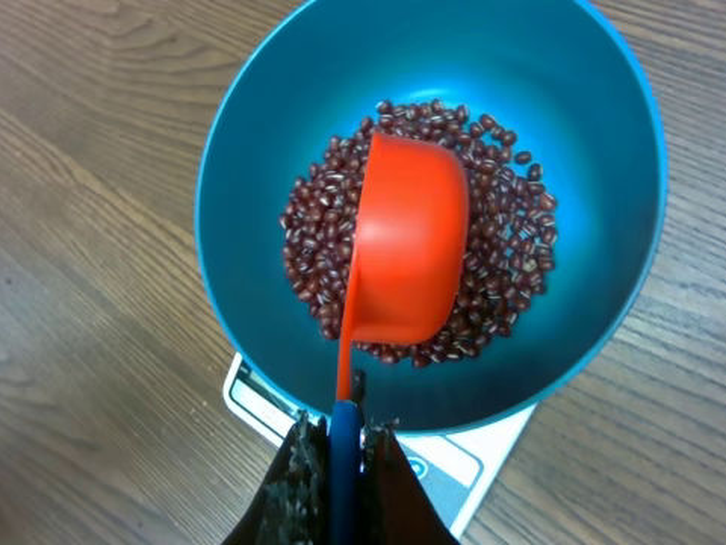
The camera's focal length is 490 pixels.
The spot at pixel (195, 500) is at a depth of 12.1 in.
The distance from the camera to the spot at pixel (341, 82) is 8.7 in.
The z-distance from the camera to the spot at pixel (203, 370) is 12.4 in.
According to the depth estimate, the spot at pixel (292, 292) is 8.9 in from the camera.
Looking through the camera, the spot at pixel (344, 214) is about 8.7 in away.
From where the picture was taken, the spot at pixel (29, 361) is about 14.7 in away.
